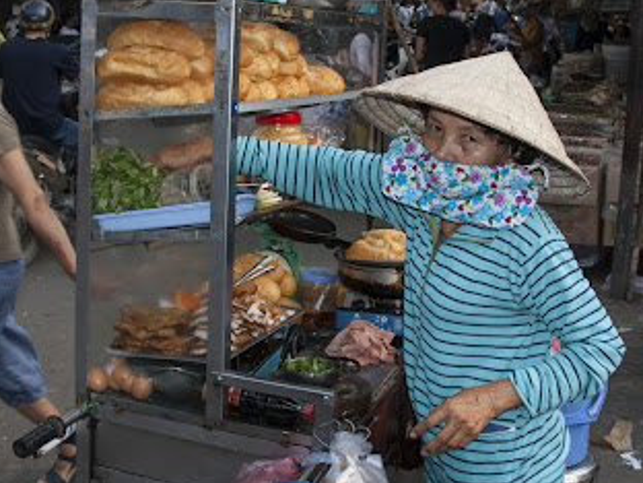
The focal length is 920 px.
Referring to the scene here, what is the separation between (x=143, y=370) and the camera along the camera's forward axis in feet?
8.79

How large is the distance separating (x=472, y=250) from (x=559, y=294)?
0.69 ft

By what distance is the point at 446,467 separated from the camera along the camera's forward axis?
90.8 inches

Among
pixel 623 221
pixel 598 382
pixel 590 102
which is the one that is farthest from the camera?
pixel 590 102

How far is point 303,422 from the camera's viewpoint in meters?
2.45

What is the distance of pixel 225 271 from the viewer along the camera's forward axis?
7.91ft

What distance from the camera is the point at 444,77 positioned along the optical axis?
7.32 ft

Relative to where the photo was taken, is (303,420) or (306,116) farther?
(306,116)

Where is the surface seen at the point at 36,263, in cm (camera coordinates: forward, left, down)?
(672, 213, 16)

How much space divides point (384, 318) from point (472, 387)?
996 mm

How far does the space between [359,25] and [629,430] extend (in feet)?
7.55

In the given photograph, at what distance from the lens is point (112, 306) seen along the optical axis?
269 cm

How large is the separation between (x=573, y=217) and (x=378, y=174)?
16.2 ft

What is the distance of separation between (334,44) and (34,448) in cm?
215

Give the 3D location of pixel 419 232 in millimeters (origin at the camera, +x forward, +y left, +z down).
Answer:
(2293, -239, -25)

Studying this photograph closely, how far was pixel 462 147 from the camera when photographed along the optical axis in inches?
86.2

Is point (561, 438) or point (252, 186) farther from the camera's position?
point (252, 186)

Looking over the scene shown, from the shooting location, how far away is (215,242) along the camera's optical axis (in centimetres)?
240

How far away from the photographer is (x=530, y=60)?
12593mm

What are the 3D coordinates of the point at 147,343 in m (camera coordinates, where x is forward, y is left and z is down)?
(2.67, 0.51, 0.30)

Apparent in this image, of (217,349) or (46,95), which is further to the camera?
(46,95)

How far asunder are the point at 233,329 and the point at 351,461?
0.84m

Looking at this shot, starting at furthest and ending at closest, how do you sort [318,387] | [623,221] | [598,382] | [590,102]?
[590,102], [623,221], [318,387], [598,382]
